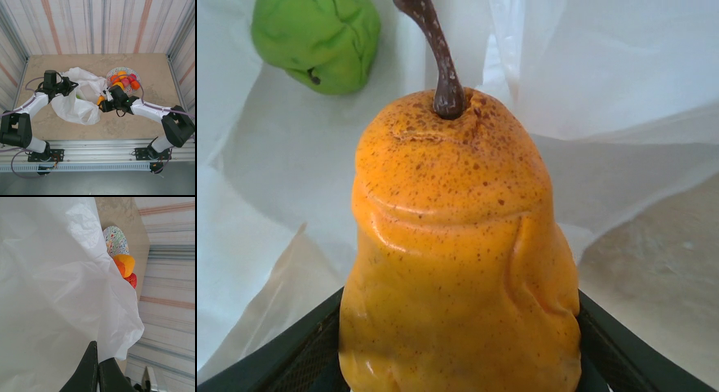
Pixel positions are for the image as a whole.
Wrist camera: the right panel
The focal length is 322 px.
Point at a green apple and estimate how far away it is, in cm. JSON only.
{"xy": [319, 41], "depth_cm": 17.8}
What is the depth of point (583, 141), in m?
0.159
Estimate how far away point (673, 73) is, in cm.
14.7
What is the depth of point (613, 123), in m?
0.154
